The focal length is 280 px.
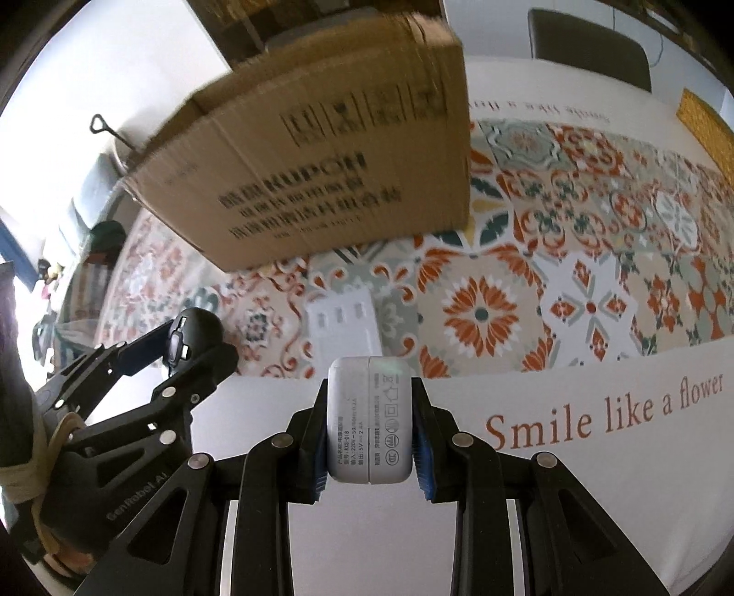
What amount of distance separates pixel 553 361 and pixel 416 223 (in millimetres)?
140

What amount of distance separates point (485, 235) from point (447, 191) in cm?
5.8

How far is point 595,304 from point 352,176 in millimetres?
196

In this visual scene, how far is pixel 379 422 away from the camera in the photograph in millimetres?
82

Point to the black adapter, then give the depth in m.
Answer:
[193,335], 0.136 m

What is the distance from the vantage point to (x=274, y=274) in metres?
0.25

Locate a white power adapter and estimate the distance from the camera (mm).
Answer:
(369, 422), 82 mm

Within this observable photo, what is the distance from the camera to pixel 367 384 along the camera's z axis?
8.8 centimetres

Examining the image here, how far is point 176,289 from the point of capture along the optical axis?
11.23 inches

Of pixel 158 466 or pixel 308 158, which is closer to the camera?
pixel 158 466

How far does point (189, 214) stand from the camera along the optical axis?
0.557ft

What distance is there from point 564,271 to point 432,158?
0.13 m

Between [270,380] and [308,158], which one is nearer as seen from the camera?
[308,158]

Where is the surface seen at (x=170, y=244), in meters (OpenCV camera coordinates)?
(-0.294, -0.104, 0.329)

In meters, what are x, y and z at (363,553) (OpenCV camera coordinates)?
(-0.005, 0.167, 0.146)

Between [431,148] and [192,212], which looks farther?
[192,212]

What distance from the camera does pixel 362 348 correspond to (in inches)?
7.16

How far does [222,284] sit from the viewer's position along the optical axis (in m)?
0.26

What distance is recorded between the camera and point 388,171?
15.4 cm
